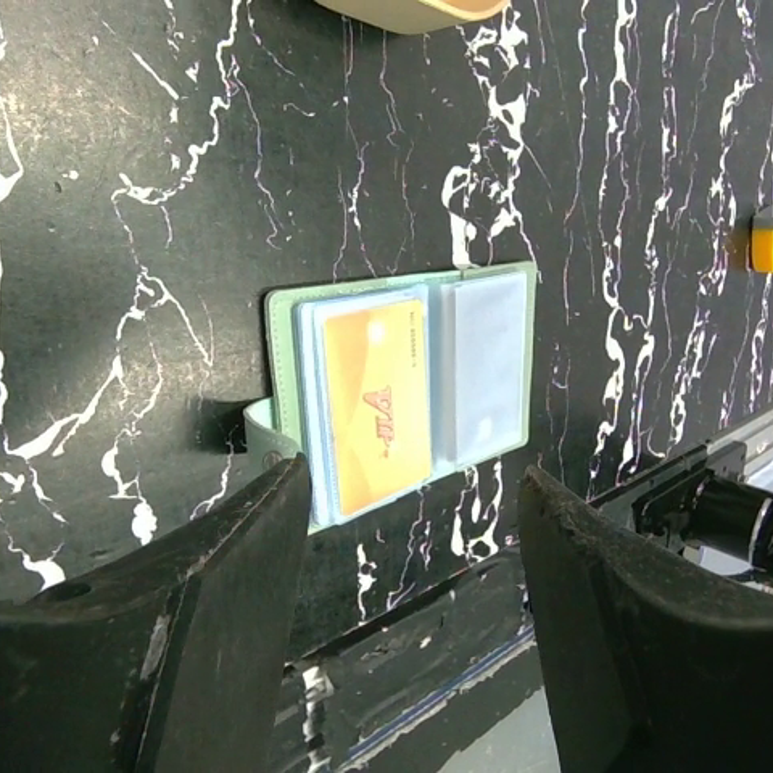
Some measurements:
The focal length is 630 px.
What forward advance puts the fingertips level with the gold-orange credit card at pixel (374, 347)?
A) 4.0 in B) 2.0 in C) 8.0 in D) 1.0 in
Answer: A)
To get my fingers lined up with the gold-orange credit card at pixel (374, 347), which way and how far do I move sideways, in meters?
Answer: 0.017 m left.
